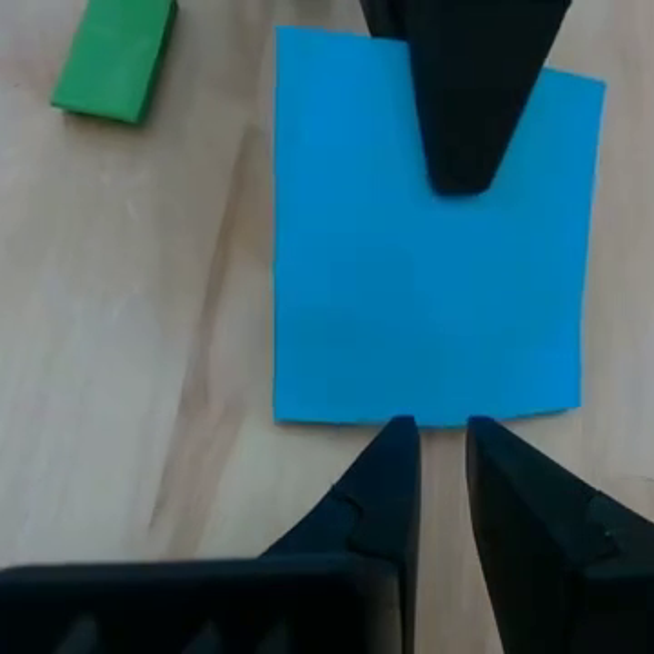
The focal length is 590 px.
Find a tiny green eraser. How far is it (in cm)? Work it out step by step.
Location: (117, 53)
Opposite edges: (72, 42), (159, 67)
Size in pixels = √((159 − 72)² + (67 − 42)²) = 91 px
Real size ≈ 2.1 cm
Depth = focal length × real size / size in pixels = 590 × 2.1 / 91 = 13.6 cm
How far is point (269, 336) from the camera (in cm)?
13.1
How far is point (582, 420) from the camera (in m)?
0.140
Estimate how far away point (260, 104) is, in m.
0.155
